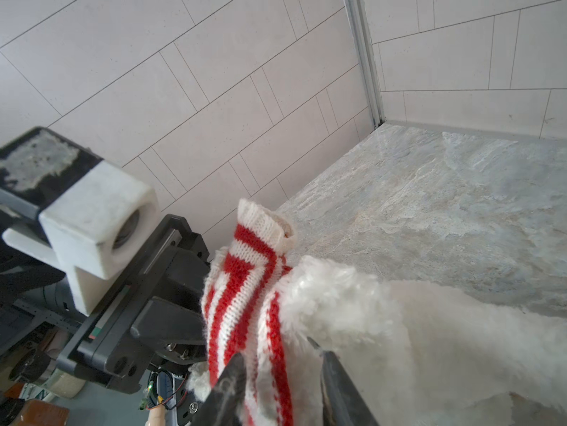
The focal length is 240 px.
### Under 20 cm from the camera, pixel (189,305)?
yes

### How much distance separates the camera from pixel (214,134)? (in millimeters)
635 mm

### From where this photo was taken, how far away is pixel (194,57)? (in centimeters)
56.5 cm

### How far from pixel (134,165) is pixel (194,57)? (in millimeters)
275 mm

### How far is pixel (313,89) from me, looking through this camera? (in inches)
27.7 in

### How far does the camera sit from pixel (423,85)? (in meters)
0.631 m

